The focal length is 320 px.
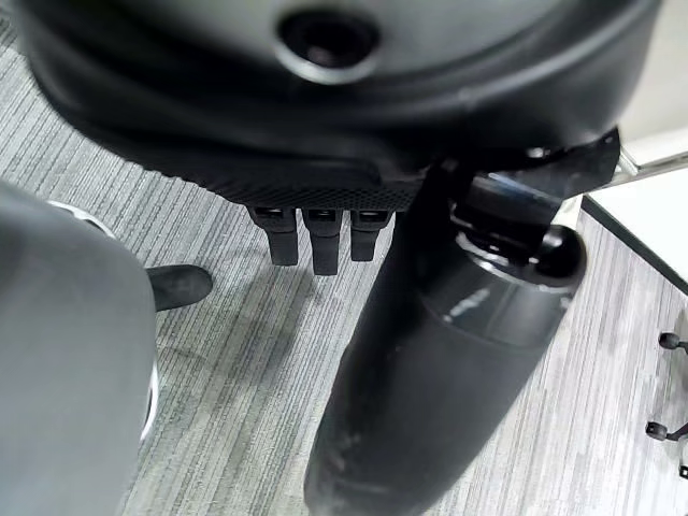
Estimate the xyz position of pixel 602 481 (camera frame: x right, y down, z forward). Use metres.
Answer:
(0.707, 0.609, 0.940)

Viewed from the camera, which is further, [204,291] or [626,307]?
[626,307]

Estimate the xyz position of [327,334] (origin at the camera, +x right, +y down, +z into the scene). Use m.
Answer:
(-0.061, 0.123, 0.628)

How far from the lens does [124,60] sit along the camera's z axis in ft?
0.145

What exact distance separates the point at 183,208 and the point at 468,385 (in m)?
0.575

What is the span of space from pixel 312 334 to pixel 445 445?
56.7cm

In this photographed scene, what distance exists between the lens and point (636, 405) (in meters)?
1.023

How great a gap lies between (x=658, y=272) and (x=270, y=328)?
1.255m

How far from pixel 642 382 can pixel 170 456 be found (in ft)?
4.298

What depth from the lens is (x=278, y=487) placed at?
0.578m

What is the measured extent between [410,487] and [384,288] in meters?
0.044

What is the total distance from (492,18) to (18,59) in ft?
2.317

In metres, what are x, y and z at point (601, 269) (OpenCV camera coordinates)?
(0.710, -0.005, 0.955)

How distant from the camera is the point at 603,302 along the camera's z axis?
37.67 inches

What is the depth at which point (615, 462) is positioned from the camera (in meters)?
0.970

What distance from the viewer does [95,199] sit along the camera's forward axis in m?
0.484

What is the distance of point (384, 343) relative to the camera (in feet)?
0.207

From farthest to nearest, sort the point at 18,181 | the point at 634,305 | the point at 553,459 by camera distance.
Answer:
the point at 634,305 > the point at 553,459 > the point at 18,181

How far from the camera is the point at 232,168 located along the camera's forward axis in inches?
2.45

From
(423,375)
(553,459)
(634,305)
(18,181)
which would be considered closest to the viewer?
(423,375)

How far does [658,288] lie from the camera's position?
3.545 feet

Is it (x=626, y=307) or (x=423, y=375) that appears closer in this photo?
(x=423, y=375)

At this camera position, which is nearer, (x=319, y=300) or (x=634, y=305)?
(x=319, y=300)
